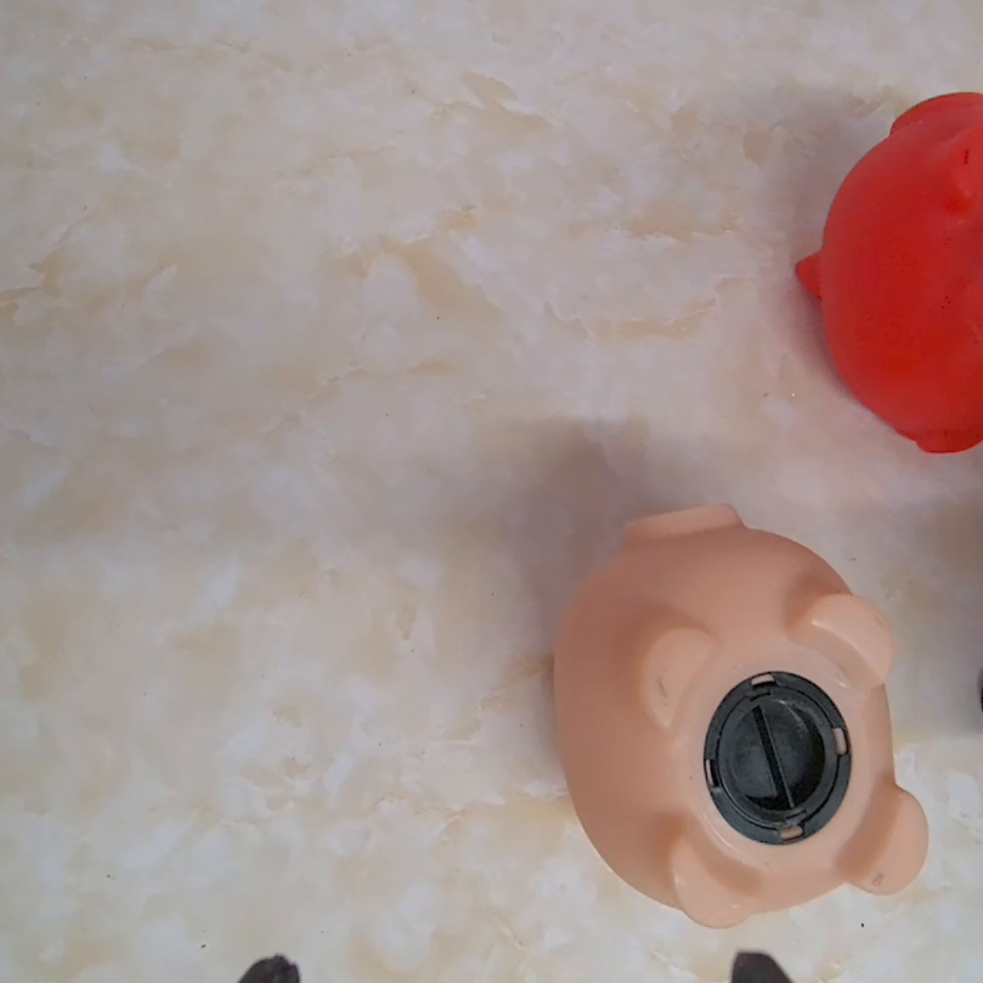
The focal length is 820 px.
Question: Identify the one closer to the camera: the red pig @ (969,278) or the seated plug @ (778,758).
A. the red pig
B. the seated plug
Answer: B

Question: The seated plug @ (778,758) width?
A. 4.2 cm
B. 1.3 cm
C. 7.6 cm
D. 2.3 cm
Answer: A

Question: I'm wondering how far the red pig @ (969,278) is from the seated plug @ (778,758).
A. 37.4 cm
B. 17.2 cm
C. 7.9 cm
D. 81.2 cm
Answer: B

